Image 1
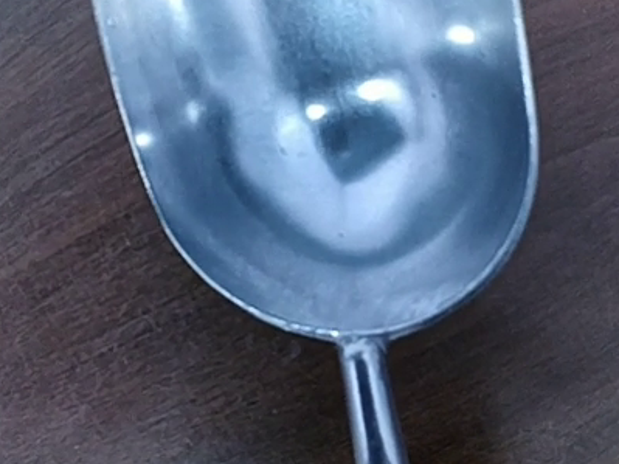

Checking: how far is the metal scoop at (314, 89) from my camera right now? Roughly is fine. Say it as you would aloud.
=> Ten centimetres
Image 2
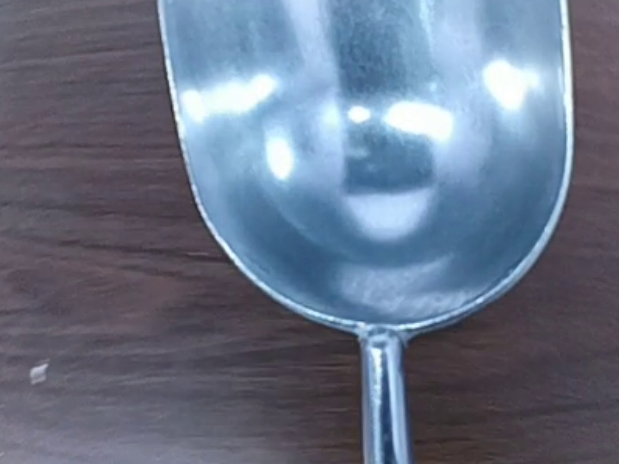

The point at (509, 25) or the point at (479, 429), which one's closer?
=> The point at (509, 25)
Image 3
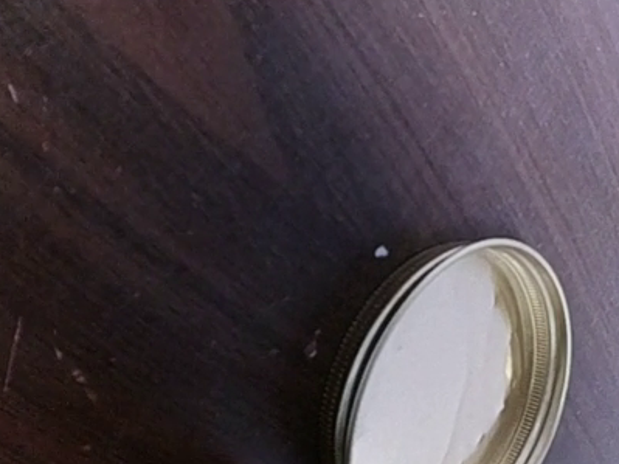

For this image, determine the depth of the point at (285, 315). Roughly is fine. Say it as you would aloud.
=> Ten centimetres
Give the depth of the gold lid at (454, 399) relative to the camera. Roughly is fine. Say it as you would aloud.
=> Thirteen centimetres
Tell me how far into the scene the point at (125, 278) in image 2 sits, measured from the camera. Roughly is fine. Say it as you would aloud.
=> Seventeen centimetres
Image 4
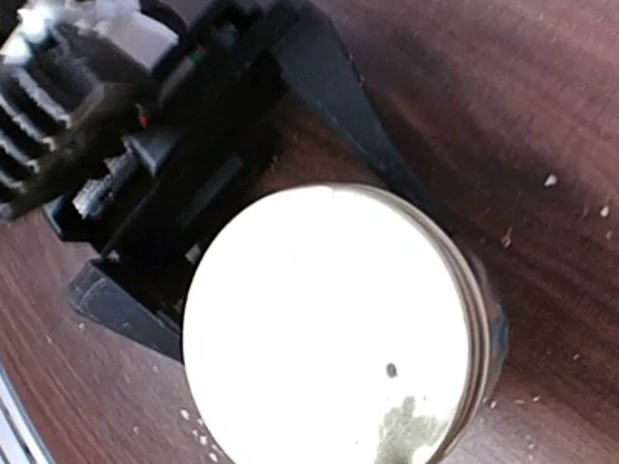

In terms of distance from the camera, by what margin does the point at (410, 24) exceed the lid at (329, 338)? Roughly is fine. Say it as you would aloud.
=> Eight centimetres
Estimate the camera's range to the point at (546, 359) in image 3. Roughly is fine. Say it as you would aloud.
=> Fourteen centimetres
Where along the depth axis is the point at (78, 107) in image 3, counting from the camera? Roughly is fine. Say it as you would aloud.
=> Eight centimetres
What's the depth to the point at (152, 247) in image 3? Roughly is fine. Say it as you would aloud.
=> Eight centimetres
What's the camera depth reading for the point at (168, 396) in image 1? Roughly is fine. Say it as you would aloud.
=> Eleven centimetres
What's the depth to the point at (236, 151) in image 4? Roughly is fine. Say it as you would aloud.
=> Twenty centimetres
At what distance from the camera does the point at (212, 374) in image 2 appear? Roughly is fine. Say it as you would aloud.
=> Seventeen centimetres
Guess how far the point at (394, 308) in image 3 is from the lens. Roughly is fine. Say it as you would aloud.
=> Ten centimetres
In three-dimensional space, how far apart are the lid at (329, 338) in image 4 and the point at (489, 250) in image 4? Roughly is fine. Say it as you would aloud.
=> Eight centimetres
